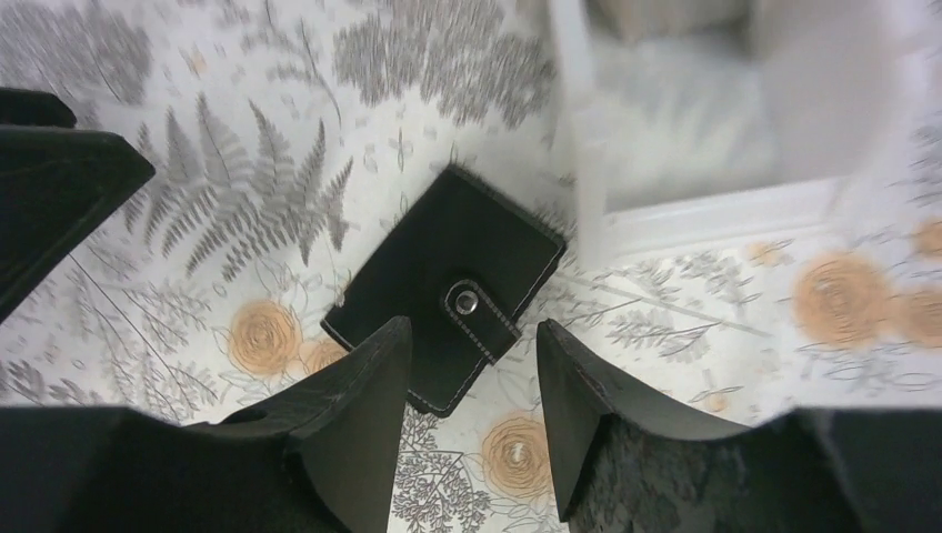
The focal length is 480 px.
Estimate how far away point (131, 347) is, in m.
0.26
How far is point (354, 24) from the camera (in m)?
0.26
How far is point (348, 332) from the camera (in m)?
0.23
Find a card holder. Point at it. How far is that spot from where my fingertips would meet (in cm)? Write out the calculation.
Where the fingertips would meet: pixel (473, 331), depth ≈ 14.9 cm
Card holder: pixel (459, 267), depth ≈ 22.9 cm
Forward = object depth - fingertip depth = 22.9 - 14.9 = 8.0 cm
Right of the fingertips ≈ -0.7 cm
Down from the fingertips ≈ -2.1 cm
Straight-line distance = sqrt(forward^2 + right^2 + down^2) = sqrt(8.0^2 + (-0.7)^2 + (-2.1)^2) = 8.3 cm
